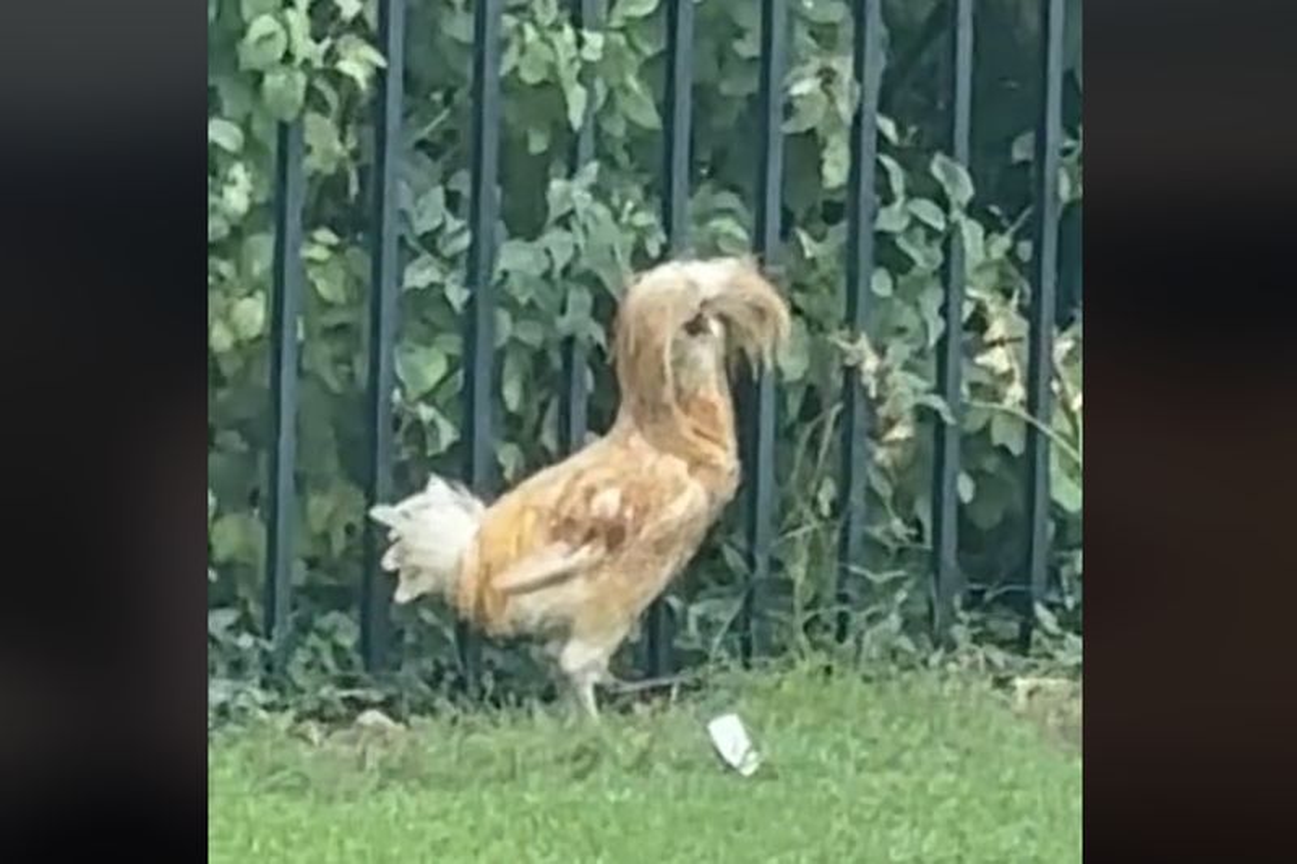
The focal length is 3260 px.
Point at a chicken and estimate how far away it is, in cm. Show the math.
Location: (610, 485)
Endpoints: (483, 631), (769, 284)
Size in the image = sqrt((769 - 483)^2 + (631 - 284)^2) = 450 px
Physical size ≈ 46.5 cm
Depth = focal length * physical size / size in the image = 3260 * 46.5 / 450 = 336.9 cm
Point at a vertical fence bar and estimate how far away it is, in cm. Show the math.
Location: (284, 380)
Endpoints: (279, 671), (289, 127)
Size in the image = sqrt((289 - 279)^2 + (671 - 127)^2) = 544 px
Physical size ≈ 56.3 cm
Depth = focal length * physical size / size in the image = 3260 * 56.3 / 544 = 337.4 cm
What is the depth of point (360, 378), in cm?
338.8
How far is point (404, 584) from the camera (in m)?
3.376
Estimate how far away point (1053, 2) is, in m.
3.410
